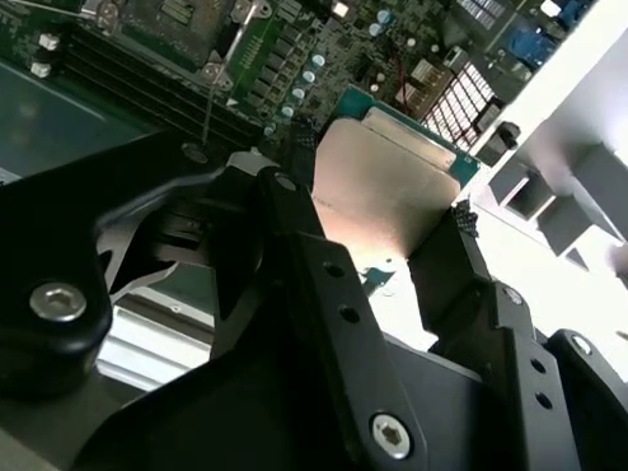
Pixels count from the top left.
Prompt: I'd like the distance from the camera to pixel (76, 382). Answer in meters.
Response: 0.065 m from the camera.

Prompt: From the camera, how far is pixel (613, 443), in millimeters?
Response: I'd estimate 90 mm.

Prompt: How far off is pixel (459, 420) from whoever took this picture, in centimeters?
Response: Roughly 7.8 cm.

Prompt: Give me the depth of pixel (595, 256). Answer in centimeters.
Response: Its depth is about 42.3 cm.

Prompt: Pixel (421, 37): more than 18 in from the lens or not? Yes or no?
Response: no

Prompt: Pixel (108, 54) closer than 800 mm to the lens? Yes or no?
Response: yes

